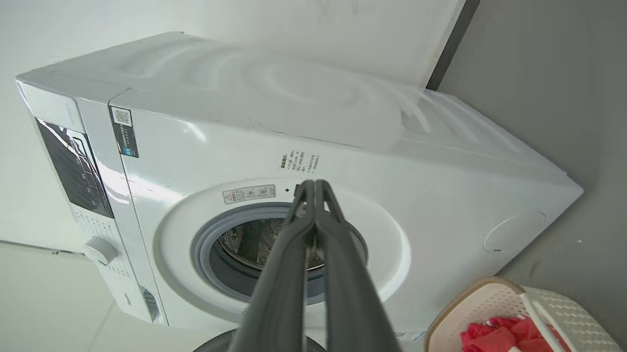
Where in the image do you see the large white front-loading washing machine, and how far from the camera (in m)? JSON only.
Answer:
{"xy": [293, 121], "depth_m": 0.328}

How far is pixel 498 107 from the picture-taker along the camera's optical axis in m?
0.603

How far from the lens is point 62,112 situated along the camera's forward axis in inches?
10.83

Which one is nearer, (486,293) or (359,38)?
(486,293)

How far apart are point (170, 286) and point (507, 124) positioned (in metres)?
0.851

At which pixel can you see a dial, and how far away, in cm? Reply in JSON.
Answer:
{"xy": [100, 250], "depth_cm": 41.0}

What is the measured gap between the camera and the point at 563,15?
1.519 feet

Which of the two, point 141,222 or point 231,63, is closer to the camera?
point 141,222

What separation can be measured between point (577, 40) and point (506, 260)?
45.3 cm

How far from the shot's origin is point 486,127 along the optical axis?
0.543m

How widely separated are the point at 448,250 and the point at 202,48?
2.193 feet

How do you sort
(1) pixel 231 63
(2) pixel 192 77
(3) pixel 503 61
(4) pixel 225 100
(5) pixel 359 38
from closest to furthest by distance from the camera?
(4) pixel 225 100, (2) pixel 192 77, (1) pixel 231 63, (3) pixel 503 61, (5) pixel 359 38

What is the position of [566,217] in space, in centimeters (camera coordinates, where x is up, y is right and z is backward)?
(-8.1, 45.9, -41.4)

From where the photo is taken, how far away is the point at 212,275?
49.6 centimetres

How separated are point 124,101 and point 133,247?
26.9 centimetres

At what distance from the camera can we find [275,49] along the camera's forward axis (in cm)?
78.5

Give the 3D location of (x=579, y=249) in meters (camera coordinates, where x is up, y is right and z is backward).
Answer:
(-0.131, 0.458, -0.389)

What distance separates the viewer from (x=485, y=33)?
0.674 meters

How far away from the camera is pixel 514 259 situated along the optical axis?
49.4 cm
